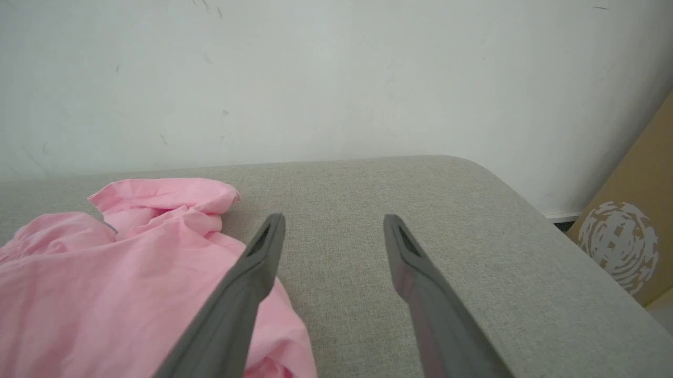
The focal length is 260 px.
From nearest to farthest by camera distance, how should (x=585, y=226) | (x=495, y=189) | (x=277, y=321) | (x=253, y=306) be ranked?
1. (x=253, y=306)
2. (x=277, y=321)
3. (x=495, y=189)
4. (x=585, y=226)

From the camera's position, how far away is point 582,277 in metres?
0.24

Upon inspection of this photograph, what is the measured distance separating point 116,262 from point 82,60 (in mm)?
428

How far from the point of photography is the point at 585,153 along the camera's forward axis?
0.62 metres

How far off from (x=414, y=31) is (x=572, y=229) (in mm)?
722

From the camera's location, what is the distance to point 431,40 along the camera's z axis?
0.43m

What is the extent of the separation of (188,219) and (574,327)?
321mm

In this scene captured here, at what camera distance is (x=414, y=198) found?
1.068 feet

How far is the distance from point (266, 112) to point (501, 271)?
428 millimetres

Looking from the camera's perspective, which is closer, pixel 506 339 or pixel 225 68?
pixel 506 339

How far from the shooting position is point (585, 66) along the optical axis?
1.598ft

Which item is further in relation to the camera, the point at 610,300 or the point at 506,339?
the point at 610,300

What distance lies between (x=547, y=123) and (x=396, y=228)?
65.7cm

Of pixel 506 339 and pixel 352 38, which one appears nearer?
pixel 506 339

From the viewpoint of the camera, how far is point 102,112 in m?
0.44

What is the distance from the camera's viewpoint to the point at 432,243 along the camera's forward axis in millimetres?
259

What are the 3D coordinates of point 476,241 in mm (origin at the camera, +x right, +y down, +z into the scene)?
(147, 56, 266)

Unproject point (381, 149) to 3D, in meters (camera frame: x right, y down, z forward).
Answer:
(0.102, -0.081, 0.553)

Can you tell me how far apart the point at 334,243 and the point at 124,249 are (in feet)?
0.54

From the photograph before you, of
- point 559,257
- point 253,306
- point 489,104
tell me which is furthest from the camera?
point 489,104

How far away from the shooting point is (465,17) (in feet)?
1.36

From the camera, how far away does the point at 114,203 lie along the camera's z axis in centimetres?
26.7

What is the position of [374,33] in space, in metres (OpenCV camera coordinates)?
(0.066, -0.251, 0.419)
